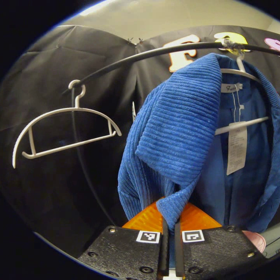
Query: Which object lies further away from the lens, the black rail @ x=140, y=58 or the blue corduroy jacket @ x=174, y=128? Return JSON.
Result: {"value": "black rail"}
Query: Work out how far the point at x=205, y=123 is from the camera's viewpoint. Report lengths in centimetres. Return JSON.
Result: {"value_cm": 8.2}
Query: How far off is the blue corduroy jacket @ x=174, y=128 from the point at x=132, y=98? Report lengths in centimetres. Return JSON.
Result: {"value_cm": 75.4}
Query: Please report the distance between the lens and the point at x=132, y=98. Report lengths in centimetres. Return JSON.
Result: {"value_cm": 77.5}
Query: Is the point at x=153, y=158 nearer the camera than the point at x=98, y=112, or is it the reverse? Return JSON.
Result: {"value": "point at x=153, y=158"}
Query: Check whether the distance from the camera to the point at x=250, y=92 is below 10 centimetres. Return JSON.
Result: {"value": false}
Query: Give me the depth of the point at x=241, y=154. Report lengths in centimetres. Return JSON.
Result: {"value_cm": 13.2}
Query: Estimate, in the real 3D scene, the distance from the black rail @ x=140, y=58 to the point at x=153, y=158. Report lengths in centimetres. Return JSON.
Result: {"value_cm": 21.5}
